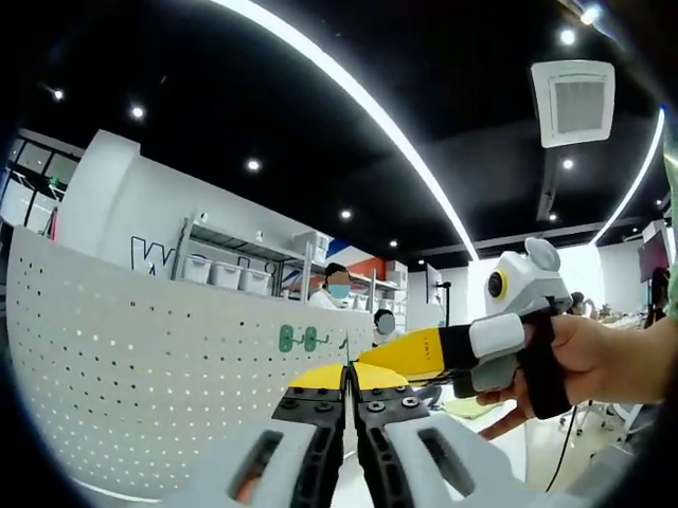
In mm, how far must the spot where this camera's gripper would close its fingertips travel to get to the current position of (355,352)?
358

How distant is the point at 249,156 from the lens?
2481mm

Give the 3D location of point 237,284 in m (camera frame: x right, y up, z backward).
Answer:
(-1.098, -0.256, -2.115)

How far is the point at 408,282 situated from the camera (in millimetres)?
5756

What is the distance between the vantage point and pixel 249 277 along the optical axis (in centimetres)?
214.3

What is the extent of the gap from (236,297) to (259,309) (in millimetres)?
39

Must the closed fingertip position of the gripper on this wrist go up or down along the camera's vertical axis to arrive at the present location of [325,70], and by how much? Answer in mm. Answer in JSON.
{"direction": "up", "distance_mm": 1301}

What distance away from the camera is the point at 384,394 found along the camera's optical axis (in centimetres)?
7.5

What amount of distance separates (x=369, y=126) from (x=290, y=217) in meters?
1.909

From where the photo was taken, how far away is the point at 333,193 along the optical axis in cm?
332.3

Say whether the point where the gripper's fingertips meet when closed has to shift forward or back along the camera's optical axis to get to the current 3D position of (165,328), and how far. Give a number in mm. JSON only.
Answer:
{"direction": "forward", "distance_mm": 69}

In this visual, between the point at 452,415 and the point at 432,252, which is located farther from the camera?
the point at 432,252

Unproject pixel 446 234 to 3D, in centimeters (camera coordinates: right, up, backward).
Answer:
(218.5, 53.3, -443.5)

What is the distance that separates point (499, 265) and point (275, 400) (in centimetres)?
34.9

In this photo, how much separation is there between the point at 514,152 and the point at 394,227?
8.903 feet

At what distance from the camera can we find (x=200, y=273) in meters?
1.791

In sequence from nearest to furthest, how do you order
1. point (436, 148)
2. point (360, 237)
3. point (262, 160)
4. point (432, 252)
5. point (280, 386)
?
1. point (280, 386)
2. point (436, 148)
3. point (262, 160)
4. point (360, 237)
5. point (432, 252)

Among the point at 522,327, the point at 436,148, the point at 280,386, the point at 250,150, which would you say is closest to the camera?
the point at 522,327

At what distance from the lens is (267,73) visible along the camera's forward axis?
140.7 centimetres

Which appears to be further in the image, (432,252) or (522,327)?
(432,252)

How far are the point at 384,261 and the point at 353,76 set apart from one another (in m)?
4.552

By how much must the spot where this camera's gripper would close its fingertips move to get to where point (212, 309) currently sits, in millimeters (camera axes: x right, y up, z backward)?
(-166, -14, -121)

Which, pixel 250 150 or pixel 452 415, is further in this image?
pixel 250 150

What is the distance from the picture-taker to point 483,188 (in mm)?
2774

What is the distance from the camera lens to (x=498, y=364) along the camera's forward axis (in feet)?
0.305

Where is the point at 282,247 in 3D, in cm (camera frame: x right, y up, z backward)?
(-92.9, 18.2, -326.1)

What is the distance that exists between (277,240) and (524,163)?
371.1 cm
